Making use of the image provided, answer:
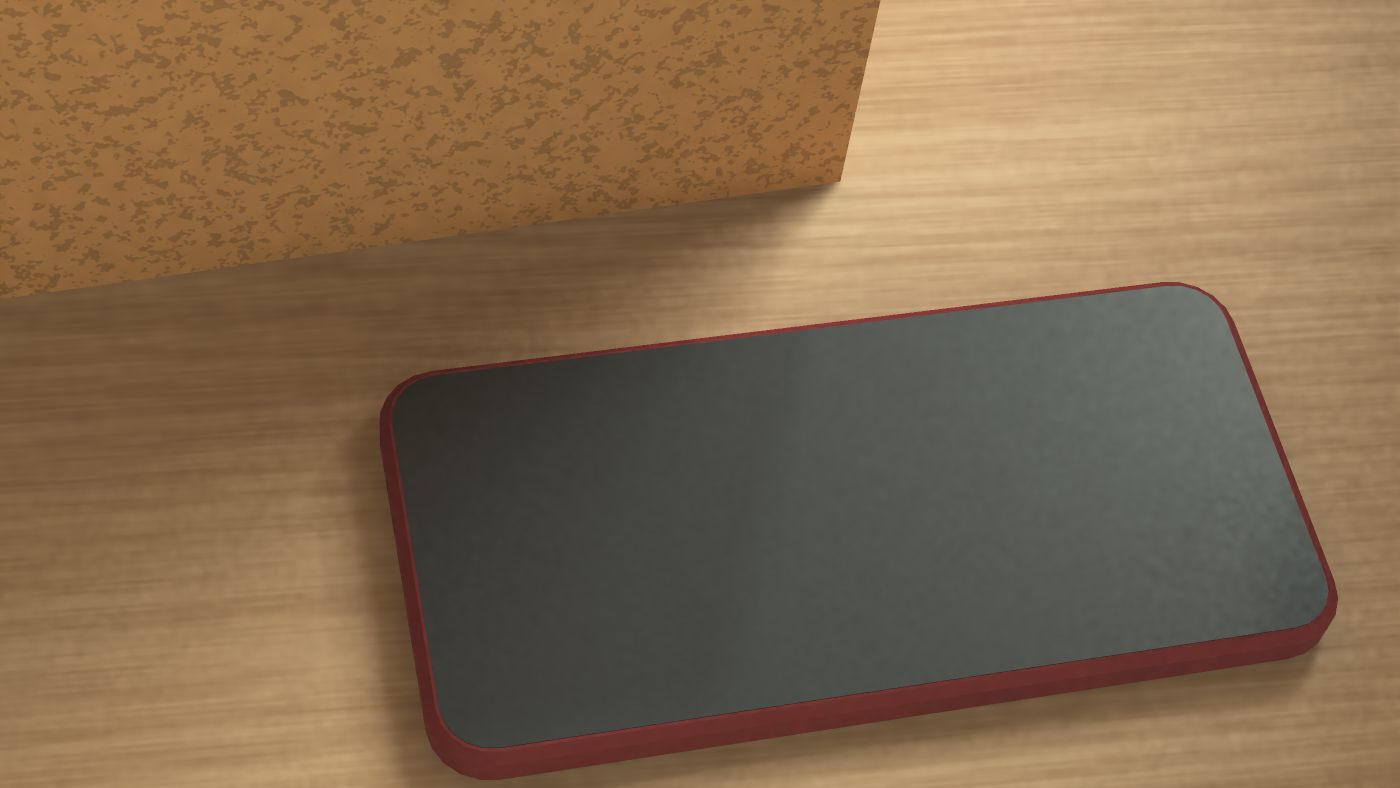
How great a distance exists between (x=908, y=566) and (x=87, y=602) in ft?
0.405

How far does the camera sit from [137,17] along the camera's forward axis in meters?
0.346

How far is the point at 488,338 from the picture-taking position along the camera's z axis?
1.302 ft

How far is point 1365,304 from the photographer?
0.416 m

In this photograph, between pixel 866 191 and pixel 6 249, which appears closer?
pixel 6 249

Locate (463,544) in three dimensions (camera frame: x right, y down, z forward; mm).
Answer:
(-35, 23, 366)

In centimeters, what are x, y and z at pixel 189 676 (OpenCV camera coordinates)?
(-7.5, 4.2, 35.9)

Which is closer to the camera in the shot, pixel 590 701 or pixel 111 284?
pixel 590 701

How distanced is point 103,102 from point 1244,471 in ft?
0.605

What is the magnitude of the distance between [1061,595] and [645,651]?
0.211ft

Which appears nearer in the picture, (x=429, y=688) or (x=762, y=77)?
(x=429, y=688)

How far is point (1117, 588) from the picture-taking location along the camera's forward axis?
37.2 centimetres

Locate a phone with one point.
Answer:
(840,526)

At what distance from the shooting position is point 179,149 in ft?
1.221

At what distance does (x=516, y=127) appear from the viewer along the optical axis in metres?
0.387

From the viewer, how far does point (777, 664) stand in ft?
1.181

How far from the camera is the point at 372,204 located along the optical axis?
395 millimetres

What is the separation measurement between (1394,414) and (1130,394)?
4.8 cm
